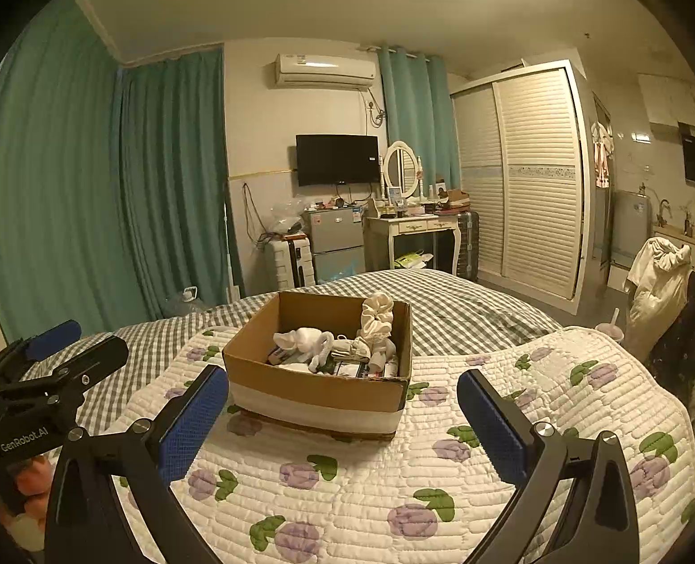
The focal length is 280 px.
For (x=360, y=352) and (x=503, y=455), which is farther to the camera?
(x=360, y=352)

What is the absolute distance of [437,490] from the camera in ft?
0.678

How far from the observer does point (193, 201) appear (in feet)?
6.115

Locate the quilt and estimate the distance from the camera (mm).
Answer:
[389, 479], 230 mm

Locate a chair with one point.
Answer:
(657,279)

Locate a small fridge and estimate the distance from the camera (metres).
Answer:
[338, 243], 1.958 metres

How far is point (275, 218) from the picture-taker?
194.1 cm

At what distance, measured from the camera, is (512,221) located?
6.942 ft

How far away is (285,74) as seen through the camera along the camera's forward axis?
66.73 inches

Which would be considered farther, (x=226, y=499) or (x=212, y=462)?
(x=212, y=462)

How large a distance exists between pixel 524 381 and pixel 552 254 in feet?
6.832

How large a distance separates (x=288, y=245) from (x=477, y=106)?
7.477 ft

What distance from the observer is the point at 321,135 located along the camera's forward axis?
200.1 cm

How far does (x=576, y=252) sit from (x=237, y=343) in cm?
229.5

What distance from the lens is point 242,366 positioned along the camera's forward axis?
10.94 inches

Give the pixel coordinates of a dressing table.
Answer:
(415, 230)

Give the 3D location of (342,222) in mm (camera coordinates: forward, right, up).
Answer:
(1948, -38, 425)

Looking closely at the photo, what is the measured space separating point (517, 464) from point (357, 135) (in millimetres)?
2511

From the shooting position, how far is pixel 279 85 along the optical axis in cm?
182.7

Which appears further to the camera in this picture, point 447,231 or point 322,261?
point 447,231

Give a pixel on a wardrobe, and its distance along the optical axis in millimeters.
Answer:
(536, 180), 1780 millimeters

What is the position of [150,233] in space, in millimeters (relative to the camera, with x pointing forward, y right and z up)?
(1745, -1545, 391)
